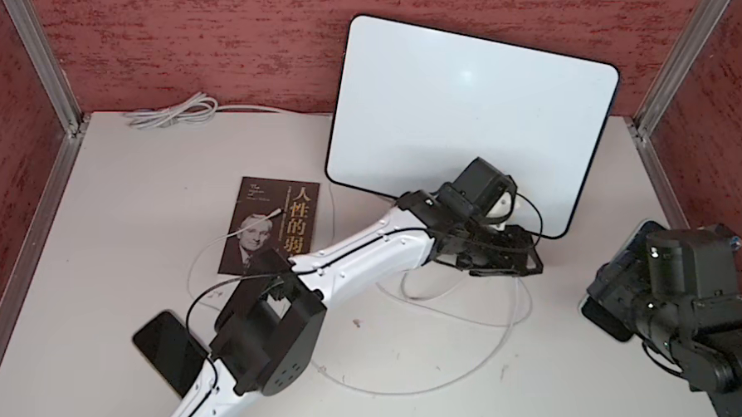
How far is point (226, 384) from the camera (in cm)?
61.5
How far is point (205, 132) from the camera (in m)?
1.23
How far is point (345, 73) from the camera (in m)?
0.98
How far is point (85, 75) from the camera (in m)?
1.19
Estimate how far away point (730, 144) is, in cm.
102.0
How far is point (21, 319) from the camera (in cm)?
95.0
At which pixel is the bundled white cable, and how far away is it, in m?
(195, 108), 1.224 m
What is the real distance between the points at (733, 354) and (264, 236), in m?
0.71
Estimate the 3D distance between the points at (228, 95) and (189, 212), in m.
0.28
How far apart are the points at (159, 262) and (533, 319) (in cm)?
61.8
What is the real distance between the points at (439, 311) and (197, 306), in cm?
50.6
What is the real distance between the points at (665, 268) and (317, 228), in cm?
60.7
